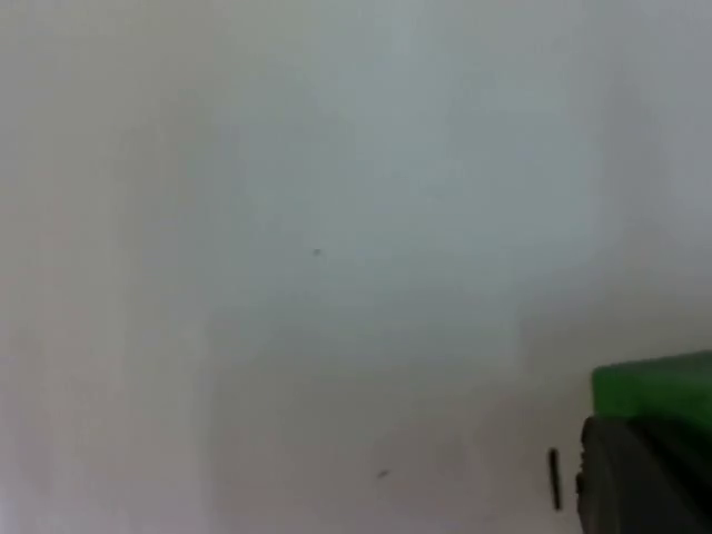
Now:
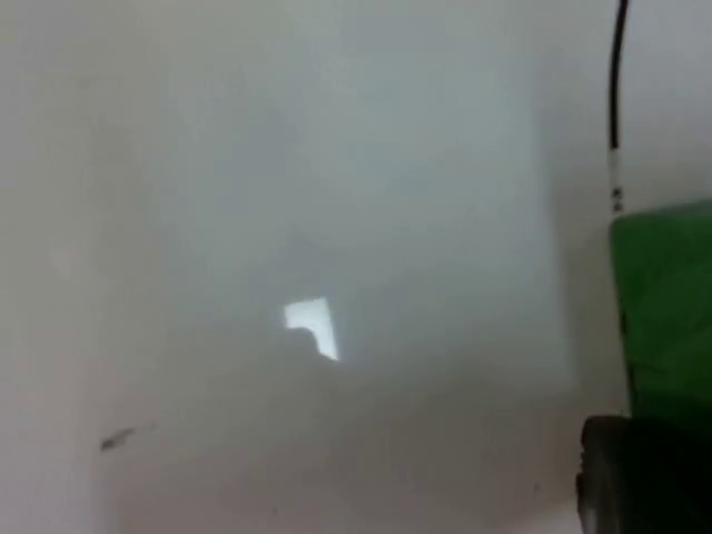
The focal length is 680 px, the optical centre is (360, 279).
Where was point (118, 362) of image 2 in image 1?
out of view
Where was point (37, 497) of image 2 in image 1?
out of view
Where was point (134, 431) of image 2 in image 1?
out of view
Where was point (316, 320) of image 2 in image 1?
out of view
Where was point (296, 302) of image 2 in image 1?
out of view
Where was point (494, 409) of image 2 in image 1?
out of view
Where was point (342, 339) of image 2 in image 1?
out of view
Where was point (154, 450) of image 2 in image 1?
out of view
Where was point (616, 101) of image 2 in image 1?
out of view
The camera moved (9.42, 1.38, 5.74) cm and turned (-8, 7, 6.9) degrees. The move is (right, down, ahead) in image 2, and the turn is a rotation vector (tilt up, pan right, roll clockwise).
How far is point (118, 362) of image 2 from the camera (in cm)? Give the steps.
In image 1: out of view, so can't triangulate
Depth ≈ 10.6 cm
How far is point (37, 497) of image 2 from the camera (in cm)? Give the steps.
In image 1: out of view, so can't triangulate
Depth ≈ 10.2 cm
